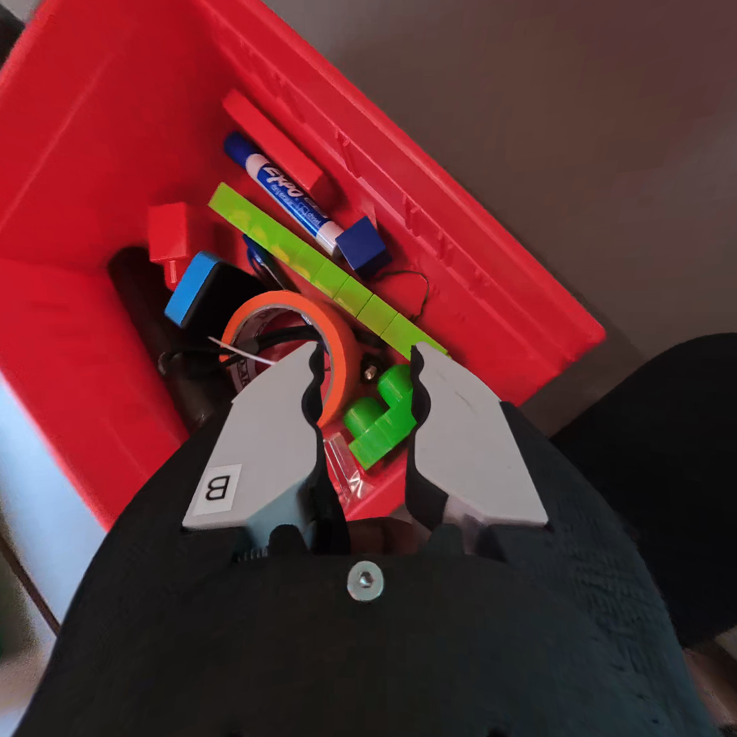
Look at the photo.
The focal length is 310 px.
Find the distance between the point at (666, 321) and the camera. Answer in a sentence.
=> It's about 0.182 m away.
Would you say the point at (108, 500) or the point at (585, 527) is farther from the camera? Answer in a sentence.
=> The point at (108, 500), it's more distant.
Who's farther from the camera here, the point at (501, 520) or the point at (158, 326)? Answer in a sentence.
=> The point at (158, 326) is deeper.
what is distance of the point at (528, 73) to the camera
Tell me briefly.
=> About 0.194 m.
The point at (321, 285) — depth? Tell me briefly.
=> Around 0.204 m.
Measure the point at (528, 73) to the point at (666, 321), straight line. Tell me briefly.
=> Just about 0.175 m.
